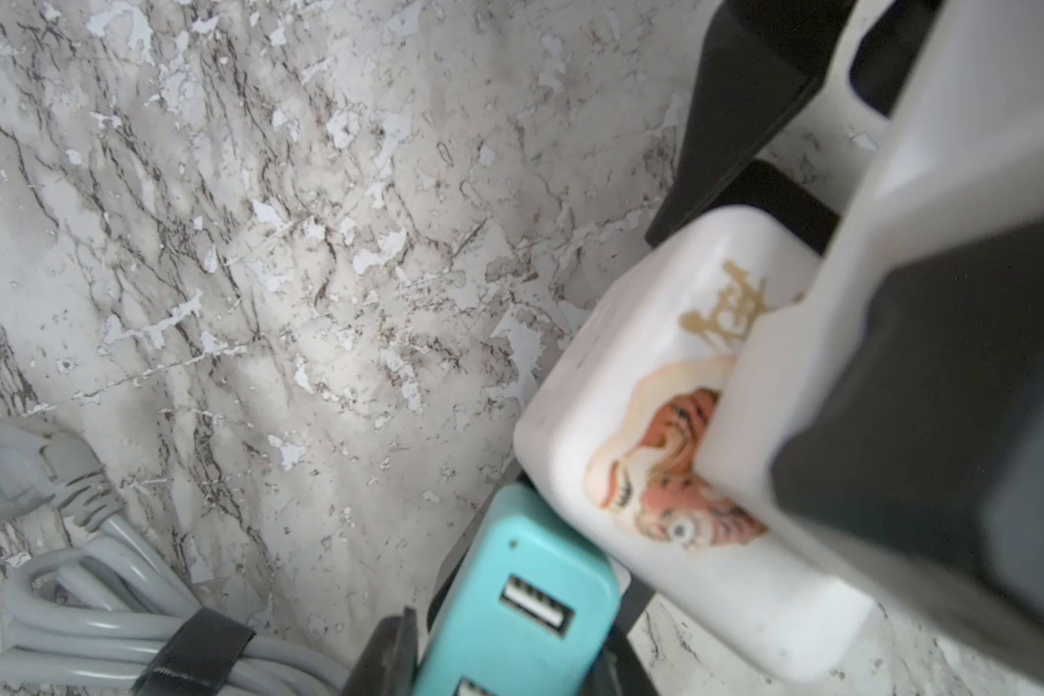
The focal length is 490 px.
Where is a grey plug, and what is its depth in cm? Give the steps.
Pixel: (18, 465)
Opposite edges: (26, 512), (38, 419)
Apparent size = √((38 - 26)² + (512 - 419)²) = 94 px
True size ≈ 3.7 cm
Distance = focal length · true size / apparent size = 490 · 3.7 / 94 = 19.3 cm
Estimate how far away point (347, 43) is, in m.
0.176
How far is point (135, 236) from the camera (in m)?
0.189
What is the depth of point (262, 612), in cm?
19.7
